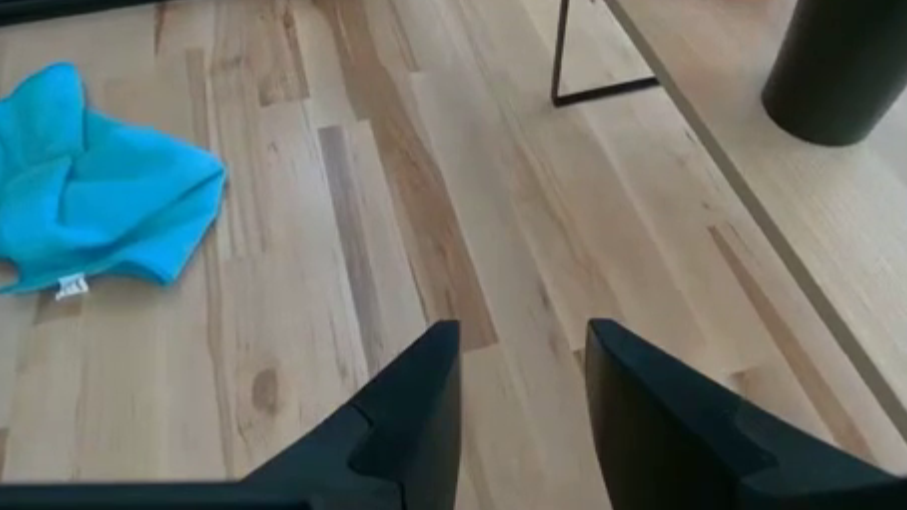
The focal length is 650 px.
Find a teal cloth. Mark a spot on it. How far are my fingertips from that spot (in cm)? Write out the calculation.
Where the fingertips would meet: pixel (534, 348), depth ≈ 10.9 cm
Teal cloth: pixel (78, 195), depth ≈ 46.2 cm
Forward = object depth − fingertip depth = 46.2 − 10.9 = 35.3 cm
Right of the fingertips ≈ -29.1 cm
Down from the fingertips ≈ -4.9 cm
Distance = √(forward² + right² + down²) = √(35.3² + (-29.1)² + (-4.9)²) = 46.0 cm
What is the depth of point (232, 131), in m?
0.55
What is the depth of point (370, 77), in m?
0.59
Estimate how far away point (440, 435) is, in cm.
7.7
